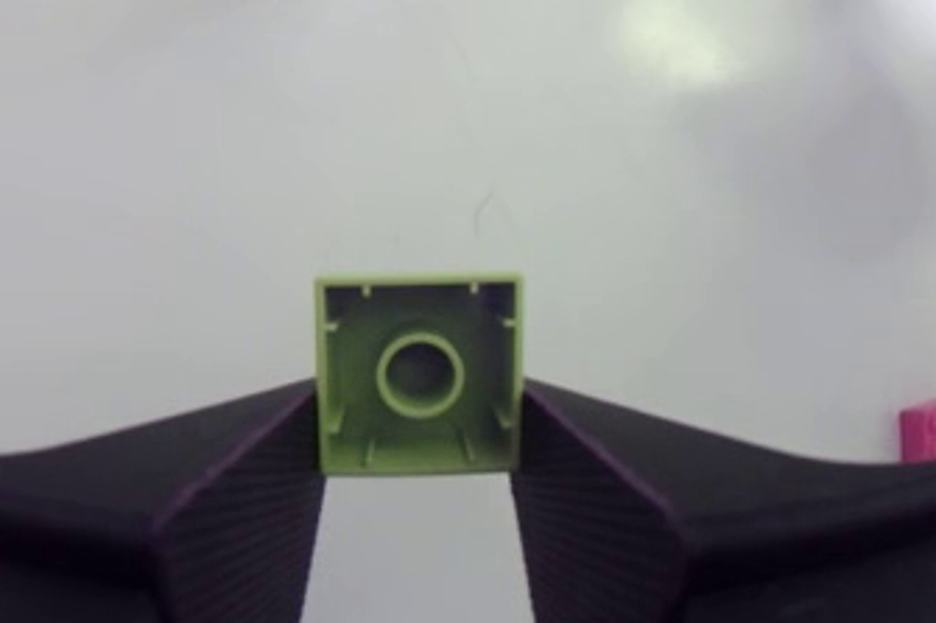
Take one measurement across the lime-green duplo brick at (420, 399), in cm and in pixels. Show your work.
Real size ≈ 3.1 cm
Endpoints: (420, 283), (420, 473)
Size in pixels = 473 − 283 = 190 px
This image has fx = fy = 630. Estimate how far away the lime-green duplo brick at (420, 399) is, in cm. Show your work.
Depth = focal length × real size ÷ size in pixels = 630 × 3.1 ÷ 190 = 10.3 cm
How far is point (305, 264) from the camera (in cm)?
25.3
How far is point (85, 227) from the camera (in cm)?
25.6
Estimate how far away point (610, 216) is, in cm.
25.8
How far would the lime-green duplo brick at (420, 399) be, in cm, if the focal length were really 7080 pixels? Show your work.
Depth = focal length × real size ÷ size in pixels = 7080 × 3.1 ÷ 190 = 115.5 cm
